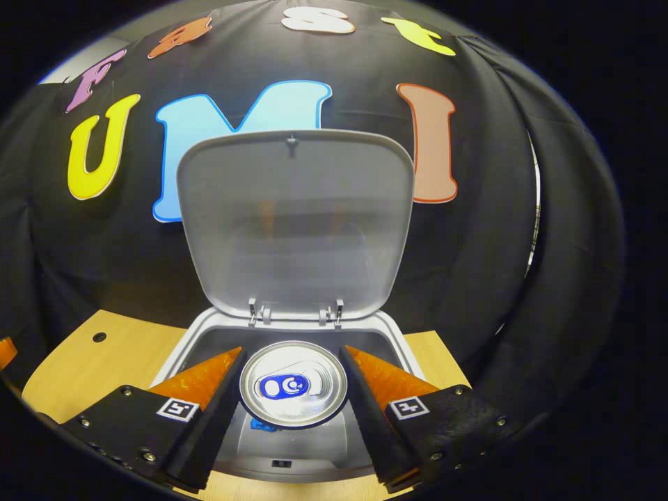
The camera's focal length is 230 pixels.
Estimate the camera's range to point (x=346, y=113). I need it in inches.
12.6 in

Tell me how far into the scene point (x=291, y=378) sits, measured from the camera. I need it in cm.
10.2 cm

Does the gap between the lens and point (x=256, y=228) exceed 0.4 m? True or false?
false

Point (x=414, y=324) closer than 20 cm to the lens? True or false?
false

